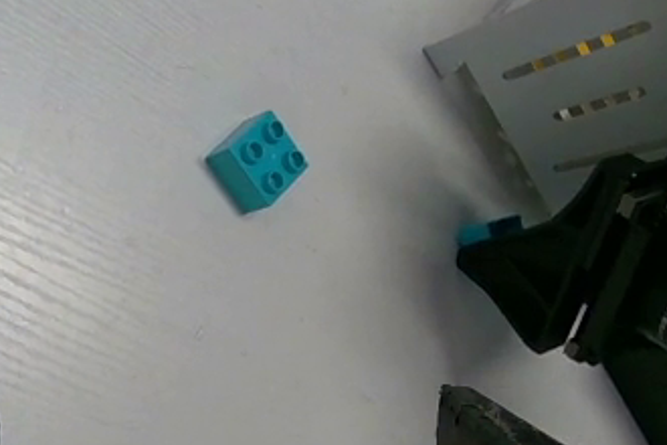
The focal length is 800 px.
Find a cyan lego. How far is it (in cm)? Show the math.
Pixel: (259, 162)
Endpoints: (225, 187), (292, 138)
Span in pixels = sqrt((292 - 225)**2 + (187 - 138)**2) = 83 px
Physical span ~ 3.7 cm
Depth = focal length * physical span / span in pixels = 800 * 3.7 / 83 = 35.7 cm
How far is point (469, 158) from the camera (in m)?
0.456
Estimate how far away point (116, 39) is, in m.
0.330
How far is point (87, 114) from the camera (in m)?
0.320
